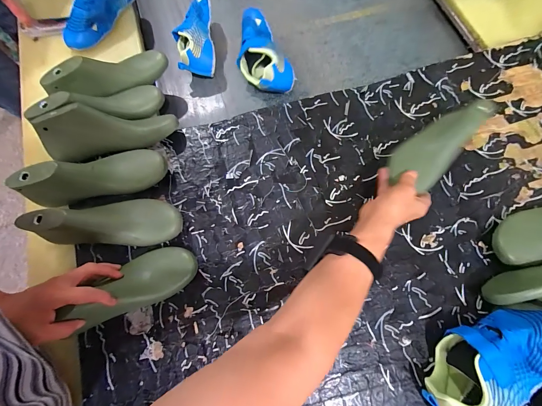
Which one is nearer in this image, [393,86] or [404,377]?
[404,377]

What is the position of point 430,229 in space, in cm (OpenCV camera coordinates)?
(27.8, 4.6, 47.1)

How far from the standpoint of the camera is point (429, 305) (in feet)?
1.416

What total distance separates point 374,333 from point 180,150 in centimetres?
46.9

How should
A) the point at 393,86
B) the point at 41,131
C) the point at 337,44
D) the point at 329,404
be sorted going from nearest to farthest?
1. the point at 329,404
2. the point at 41,131
3. the point at 393,86
4. the point at 337,44

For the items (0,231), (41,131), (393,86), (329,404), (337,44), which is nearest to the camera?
(329,404)

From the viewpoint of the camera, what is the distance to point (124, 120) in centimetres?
50.1

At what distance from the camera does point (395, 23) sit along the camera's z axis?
683mm

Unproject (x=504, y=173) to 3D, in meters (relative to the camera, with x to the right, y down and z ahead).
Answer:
(0.432, -0.054, 0.500)

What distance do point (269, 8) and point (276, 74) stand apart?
1.020 ft

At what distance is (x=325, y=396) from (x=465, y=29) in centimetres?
82.5

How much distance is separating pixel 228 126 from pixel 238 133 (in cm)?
2.7

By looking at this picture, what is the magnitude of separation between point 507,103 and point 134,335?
81.2cm

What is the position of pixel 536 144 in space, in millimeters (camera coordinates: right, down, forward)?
(508, -112, 516)

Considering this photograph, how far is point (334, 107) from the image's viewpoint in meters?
0.554

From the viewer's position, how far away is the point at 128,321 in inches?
17.01

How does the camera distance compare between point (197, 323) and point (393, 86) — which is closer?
point (197, 323)

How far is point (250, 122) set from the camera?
0.546 m

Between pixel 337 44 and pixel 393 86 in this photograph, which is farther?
pixel 337 44

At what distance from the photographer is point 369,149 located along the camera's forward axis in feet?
1.711

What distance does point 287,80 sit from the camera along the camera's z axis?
1.900 ft

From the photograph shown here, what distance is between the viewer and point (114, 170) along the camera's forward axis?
0.463 metres

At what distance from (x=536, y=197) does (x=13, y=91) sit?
1.347m
